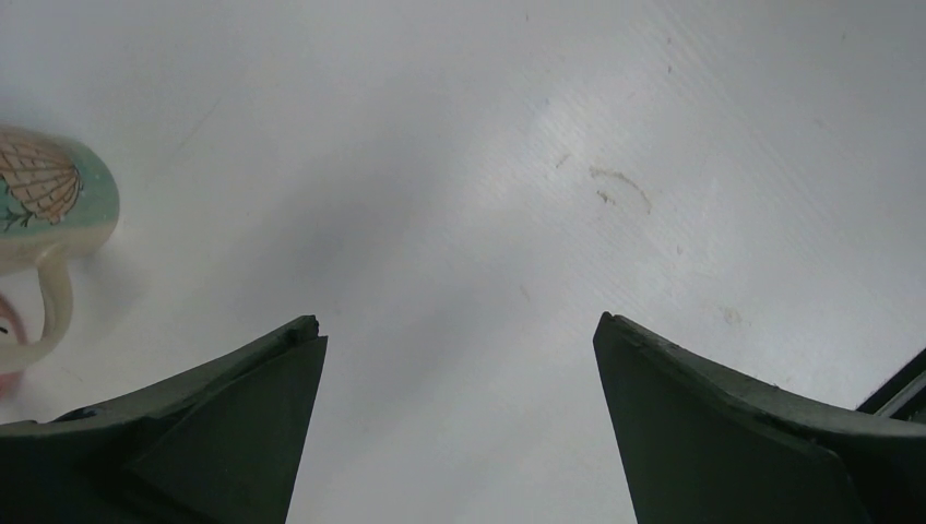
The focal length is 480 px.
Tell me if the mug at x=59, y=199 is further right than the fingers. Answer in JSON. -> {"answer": false}
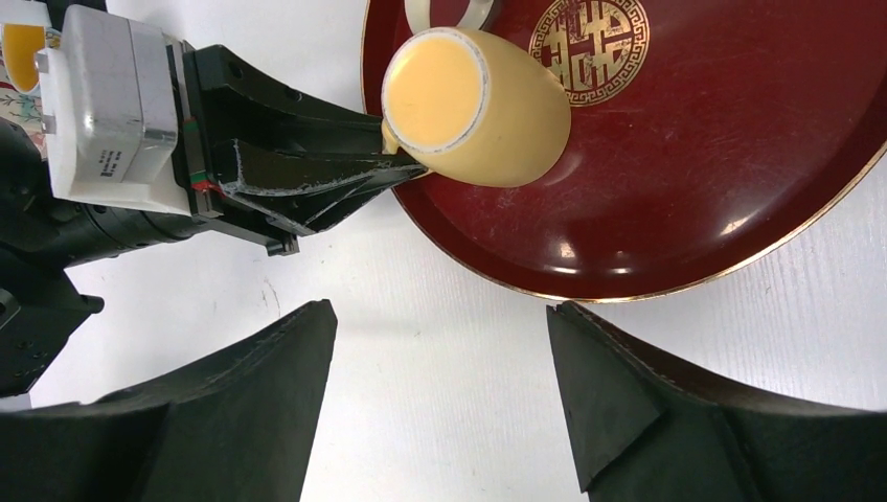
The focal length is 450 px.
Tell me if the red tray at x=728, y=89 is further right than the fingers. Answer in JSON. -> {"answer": true}
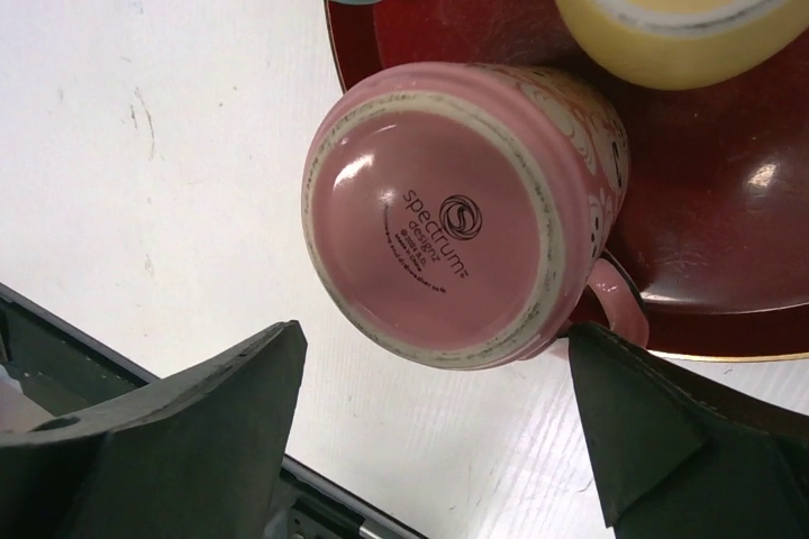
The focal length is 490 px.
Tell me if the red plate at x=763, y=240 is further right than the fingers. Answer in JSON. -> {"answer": true}
